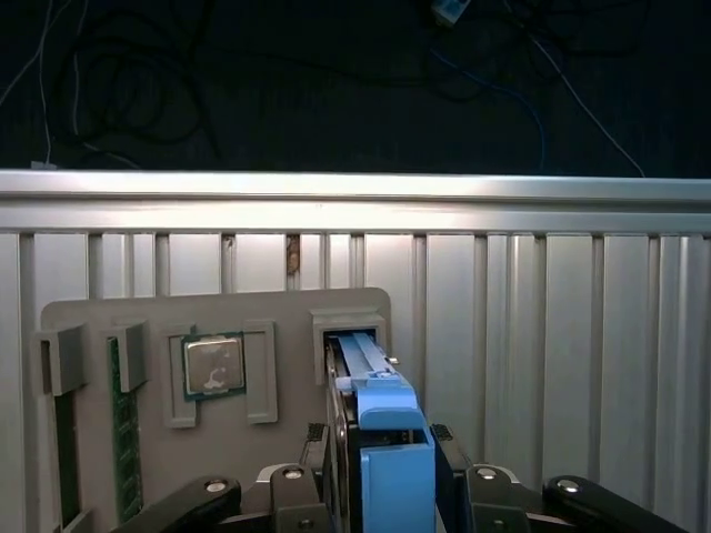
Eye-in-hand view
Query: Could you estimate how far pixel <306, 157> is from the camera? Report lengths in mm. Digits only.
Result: 1087
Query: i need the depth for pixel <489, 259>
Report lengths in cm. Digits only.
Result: 28.3
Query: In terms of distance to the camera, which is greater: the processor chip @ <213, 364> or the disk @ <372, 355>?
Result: processor chip
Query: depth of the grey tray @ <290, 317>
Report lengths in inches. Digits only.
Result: 10.5
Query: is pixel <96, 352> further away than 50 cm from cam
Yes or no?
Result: No
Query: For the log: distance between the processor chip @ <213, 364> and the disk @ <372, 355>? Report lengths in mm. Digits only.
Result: 117
